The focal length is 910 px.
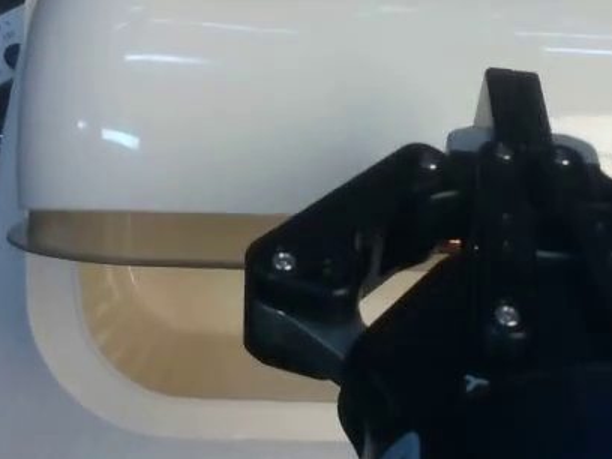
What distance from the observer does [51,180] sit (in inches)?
12.85

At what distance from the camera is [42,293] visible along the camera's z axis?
17.59 inches

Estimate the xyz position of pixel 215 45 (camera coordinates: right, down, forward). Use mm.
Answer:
(-32, -65, 330)

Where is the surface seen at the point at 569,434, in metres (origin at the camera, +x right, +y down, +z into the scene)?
(0.033, 0.026, 0.113)

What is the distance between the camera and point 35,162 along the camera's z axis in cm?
33.1

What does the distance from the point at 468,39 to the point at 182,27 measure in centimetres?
10.3

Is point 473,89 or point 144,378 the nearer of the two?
point 473,89

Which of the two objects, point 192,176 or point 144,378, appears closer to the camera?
point 192,176

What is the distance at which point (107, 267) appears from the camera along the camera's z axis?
543mm

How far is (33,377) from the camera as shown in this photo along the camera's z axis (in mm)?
594

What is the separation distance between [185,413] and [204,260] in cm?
15.5

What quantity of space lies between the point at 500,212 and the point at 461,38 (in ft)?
0.61

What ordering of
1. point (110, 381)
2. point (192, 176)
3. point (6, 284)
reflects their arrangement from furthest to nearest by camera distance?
point (6, 284), point (110, 381), point (192, 176)

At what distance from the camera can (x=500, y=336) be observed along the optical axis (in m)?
0.13

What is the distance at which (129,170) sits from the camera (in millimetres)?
323

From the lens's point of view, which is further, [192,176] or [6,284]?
[6,284]

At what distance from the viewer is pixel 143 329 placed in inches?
21.74

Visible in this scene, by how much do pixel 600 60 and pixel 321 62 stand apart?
102 mm

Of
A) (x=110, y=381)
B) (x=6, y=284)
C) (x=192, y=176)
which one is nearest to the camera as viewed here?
(x=192, y=176)

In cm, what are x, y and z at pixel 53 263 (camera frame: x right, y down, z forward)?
(-12.0, 1.6, 44.8)

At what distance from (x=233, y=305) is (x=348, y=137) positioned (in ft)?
0.91

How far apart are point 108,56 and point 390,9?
102mm

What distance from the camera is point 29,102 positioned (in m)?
0.34
